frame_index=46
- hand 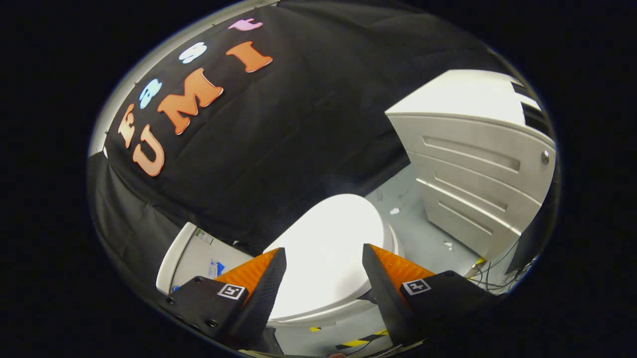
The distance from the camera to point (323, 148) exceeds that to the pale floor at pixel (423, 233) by 37 cm.
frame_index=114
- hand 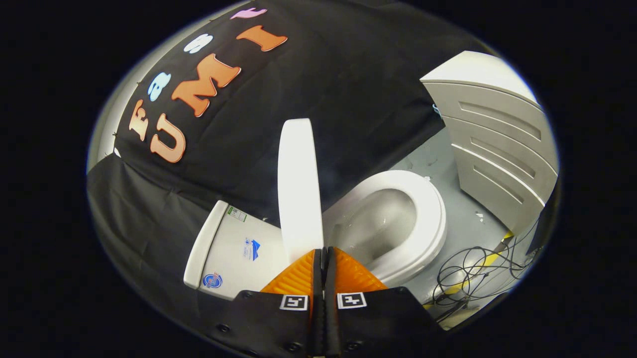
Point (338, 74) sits 71 cm from the camera.
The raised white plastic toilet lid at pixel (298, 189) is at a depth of 14 cm.
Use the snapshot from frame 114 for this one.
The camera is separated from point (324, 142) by 95 cm.
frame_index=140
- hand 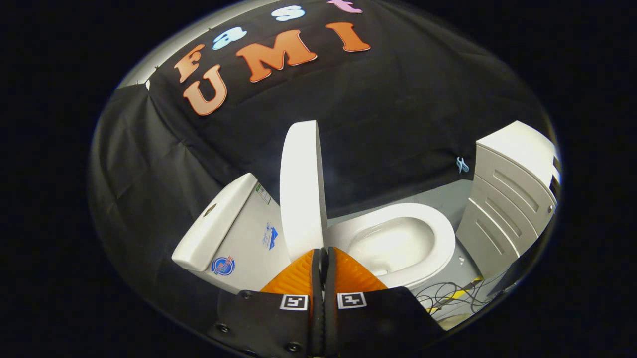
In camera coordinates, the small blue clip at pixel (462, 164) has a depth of 94 cm.
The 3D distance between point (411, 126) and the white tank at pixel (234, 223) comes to 109 cm.
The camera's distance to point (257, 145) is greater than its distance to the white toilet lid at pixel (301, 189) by 79 cm.
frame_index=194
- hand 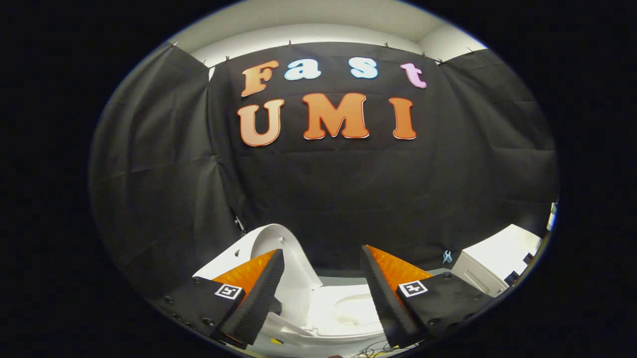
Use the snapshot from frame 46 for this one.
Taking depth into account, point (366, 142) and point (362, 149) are 6 cm apart.
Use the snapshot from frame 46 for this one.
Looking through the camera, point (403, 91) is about 81 cm away.
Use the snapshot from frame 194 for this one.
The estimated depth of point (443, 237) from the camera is 101 cm.
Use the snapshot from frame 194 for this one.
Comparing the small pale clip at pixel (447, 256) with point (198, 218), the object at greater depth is the small pale clip at pixel (447, 256).
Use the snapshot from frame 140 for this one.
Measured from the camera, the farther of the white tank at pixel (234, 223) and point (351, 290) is the white tank at pixel (234, 223).
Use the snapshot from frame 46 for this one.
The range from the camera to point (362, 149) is 104 cm.
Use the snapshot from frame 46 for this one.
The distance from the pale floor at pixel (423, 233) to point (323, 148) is 77 cm.
